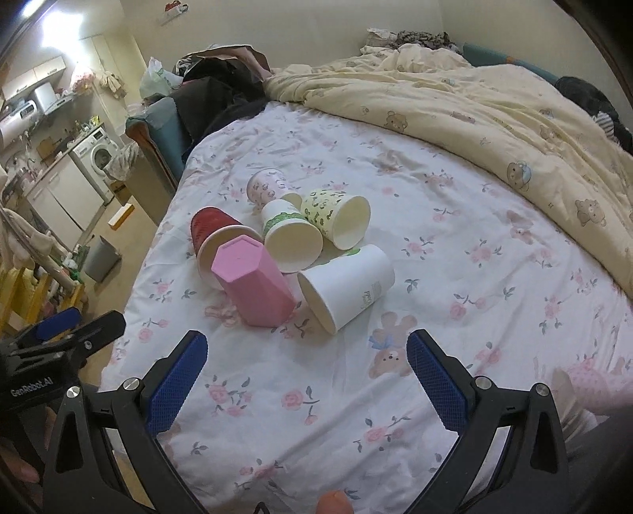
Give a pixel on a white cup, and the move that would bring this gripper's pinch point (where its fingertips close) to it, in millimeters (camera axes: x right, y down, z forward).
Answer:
(348,285), offset (36, -17, 85)

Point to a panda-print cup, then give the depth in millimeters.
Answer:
(267, 184), 341 millimeters

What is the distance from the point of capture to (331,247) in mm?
313

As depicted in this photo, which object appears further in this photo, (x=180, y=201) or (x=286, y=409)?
(x=180, y=201)

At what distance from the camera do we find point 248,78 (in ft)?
2.98

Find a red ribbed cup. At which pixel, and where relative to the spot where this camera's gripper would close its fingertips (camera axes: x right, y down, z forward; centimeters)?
(210,229), offset (-11.3, -7.5, 13.6)

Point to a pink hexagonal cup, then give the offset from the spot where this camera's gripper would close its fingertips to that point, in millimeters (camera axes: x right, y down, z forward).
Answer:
(253, 285), offset (-48, -17, 82)

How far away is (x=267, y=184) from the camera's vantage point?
1.117ft

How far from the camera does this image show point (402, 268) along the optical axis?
27.7cm

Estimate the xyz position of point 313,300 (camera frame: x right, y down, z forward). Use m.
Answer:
(0.007, 0.036, 0.235)

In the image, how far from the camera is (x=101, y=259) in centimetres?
112.9

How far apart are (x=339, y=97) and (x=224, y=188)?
0.40m

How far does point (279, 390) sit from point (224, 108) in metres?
1.08

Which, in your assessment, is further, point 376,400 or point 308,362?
point 308,362

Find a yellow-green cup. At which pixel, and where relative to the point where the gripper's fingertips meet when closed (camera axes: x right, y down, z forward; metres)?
[336,216], offset (0.033, -0.090, 0.141)

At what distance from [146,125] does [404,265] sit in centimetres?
62.1

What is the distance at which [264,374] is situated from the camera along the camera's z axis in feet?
0.76

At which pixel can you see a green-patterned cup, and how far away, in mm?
(291, 233), 270 mm

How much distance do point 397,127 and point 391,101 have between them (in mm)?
69

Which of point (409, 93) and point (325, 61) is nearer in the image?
point (409, 93)

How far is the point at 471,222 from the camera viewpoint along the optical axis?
0.29 meters

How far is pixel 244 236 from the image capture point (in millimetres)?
227

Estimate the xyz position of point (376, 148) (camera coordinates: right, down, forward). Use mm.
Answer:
(144, -238, 452)
